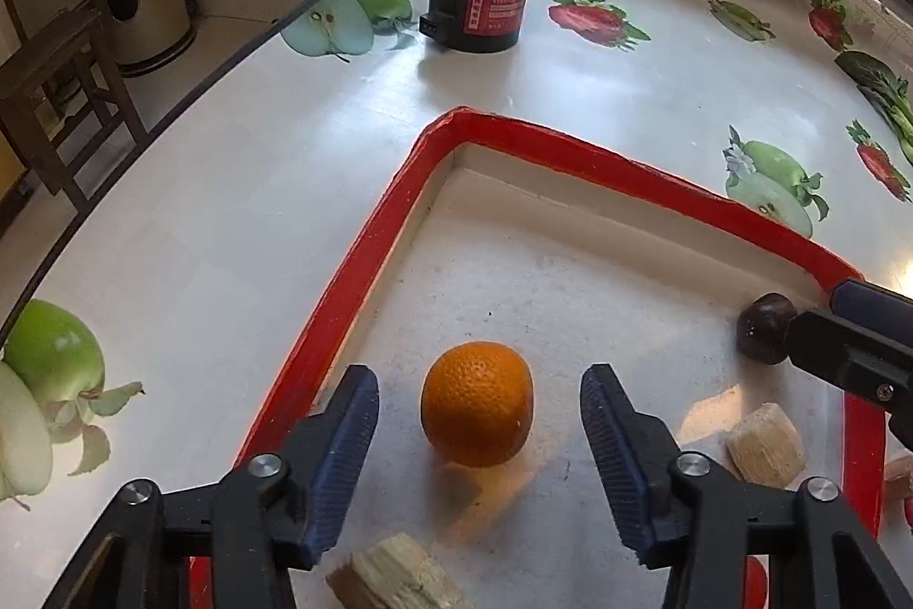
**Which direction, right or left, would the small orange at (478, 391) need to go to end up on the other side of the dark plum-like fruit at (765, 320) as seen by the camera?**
right

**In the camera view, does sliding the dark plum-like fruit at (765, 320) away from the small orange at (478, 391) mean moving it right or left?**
right

